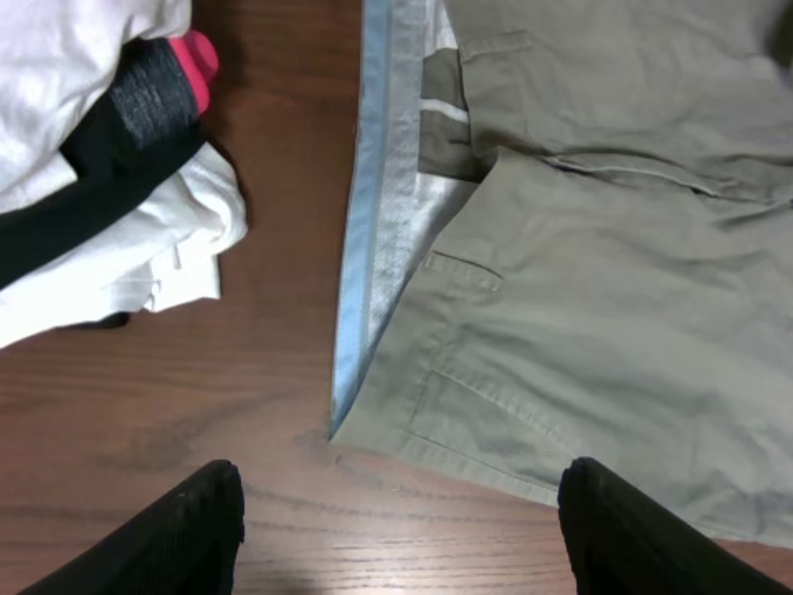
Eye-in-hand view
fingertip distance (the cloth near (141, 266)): 24.9 cm
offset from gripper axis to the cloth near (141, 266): left: 14.4 cm / down: 4.2 cm
